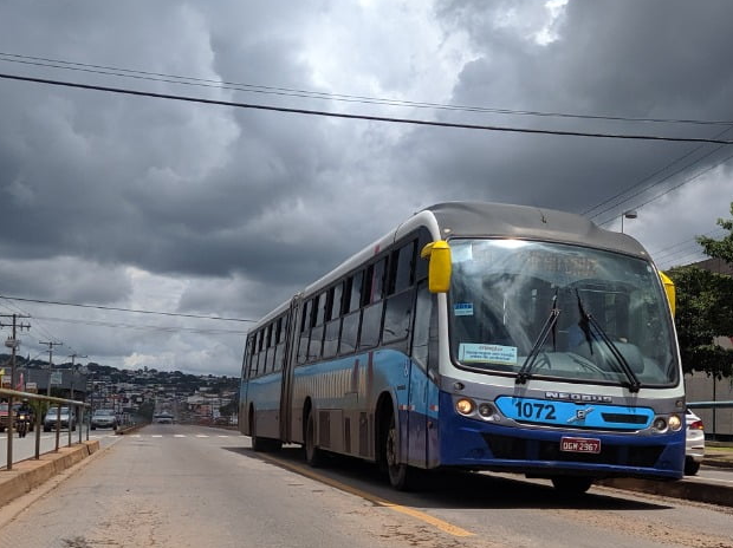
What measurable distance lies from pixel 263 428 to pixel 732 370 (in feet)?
40.2

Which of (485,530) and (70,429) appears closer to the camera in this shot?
(485,530)

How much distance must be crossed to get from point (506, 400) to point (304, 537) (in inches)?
116

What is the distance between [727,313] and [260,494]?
15.3 metres

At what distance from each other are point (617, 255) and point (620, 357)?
1387 mm

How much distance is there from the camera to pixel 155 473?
17.3 meters

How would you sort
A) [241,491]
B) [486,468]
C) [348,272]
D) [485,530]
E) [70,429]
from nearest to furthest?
1. [485,530]
2. [486,468]
3. [241,491]
4. [348,272]
5. [70,429]

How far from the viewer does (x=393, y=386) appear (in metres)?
12.2

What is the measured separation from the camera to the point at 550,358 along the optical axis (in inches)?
408

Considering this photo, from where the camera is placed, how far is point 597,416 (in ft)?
33.3

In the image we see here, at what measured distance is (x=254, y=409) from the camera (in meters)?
26.0

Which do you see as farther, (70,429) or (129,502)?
(70,429)

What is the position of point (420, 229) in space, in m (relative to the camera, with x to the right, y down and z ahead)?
(0.65, -0.51, 11.89)

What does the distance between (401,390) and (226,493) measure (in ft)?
9.03

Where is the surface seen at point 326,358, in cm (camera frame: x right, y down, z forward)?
(-64, 141, 1659)

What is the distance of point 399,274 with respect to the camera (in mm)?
12610

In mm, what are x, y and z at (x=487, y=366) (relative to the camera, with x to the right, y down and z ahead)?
(1263, 966, 10264)

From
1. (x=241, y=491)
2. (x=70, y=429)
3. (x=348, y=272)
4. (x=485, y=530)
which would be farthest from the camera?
(x=70, y=429)

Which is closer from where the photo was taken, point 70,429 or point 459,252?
point 459,252

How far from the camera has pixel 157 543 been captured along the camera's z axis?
804cm

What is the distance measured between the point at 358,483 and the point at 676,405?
5.02m

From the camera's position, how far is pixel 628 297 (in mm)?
10998

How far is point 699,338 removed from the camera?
26.4 m
